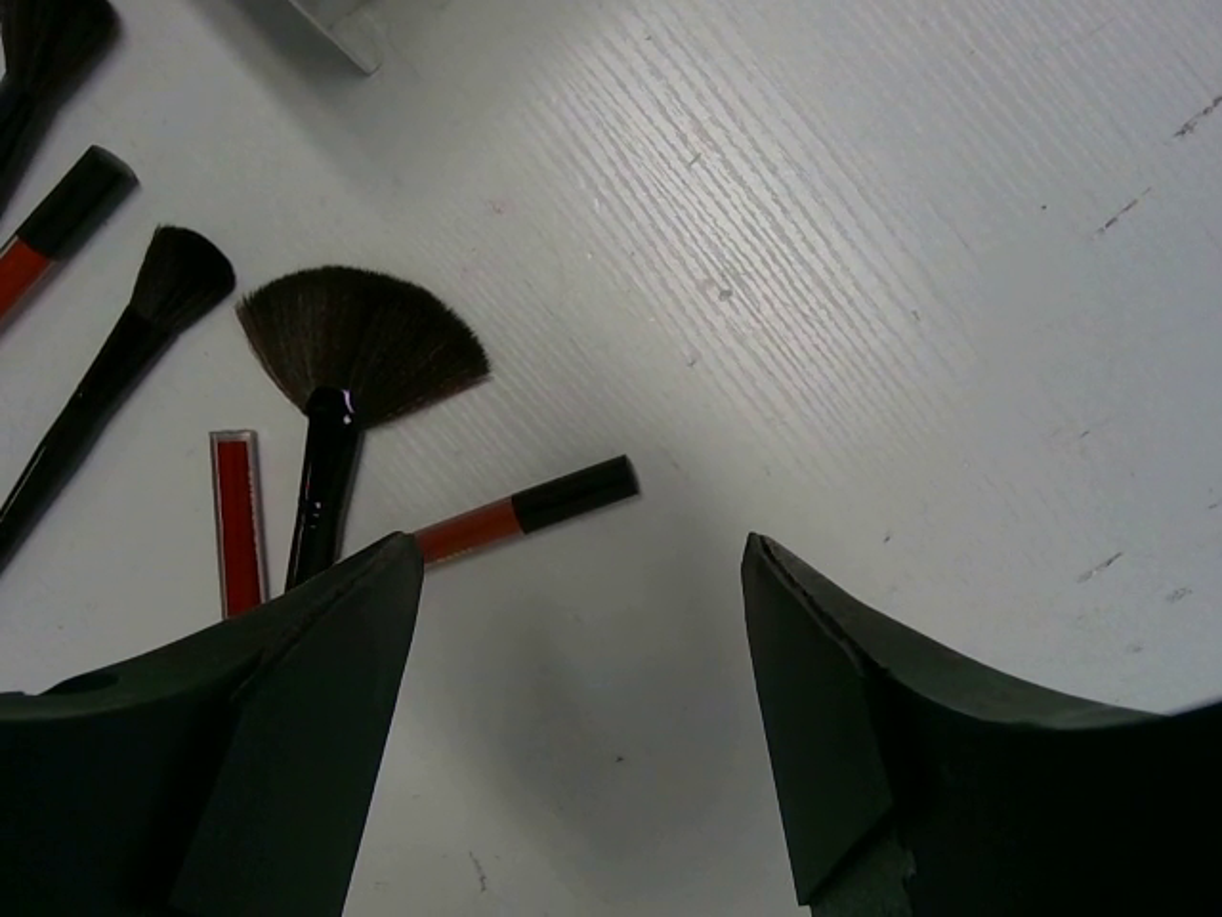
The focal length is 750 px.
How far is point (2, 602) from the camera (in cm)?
26.7
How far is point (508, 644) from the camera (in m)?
0.250
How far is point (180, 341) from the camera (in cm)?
24.7
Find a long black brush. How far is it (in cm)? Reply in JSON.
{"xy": [363, 348], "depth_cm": 23.4}
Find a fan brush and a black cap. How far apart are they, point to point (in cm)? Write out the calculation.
Fan brush: pixel (58, 39), depth ≈ 23.1 cm
Black cap: pixel (86, 195), depth ≈ 23.5 cm
Gap in the image plane ≈ 4.7 cm
Depth gap = 23.5 - 23.1 = 0.4 cm
Total distance = √(gap in the image plane² + depth gap²) = √(4.7² + 0.4²) = 4.7 cm
